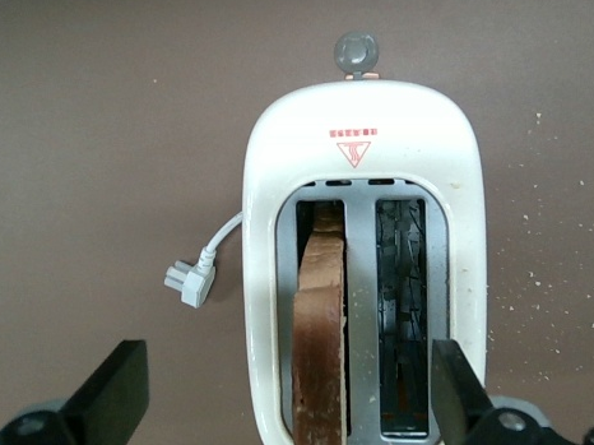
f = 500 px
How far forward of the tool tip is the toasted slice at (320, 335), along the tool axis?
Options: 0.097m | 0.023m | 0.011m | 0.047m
0.023m
